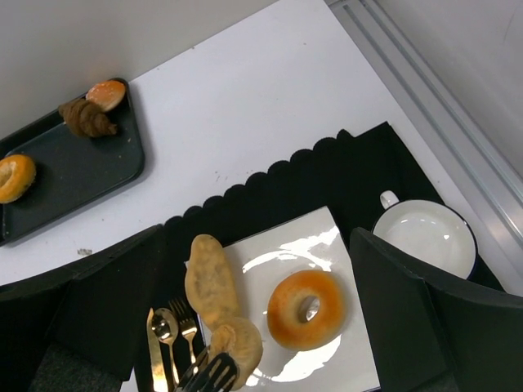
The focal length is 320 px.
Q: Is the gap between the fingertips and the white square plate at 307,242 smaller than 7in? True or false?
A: false
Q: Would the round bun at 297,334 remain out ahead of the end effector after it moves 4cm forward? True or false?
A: false
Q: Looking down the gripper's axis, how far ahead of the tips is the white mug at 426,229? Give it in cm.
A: About 13cm, forward only.
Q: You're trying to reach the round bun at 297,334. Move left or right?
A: That's right.
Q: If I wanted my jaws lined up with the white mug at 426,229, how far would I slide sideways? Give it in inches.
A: Maybe 7in to the right.
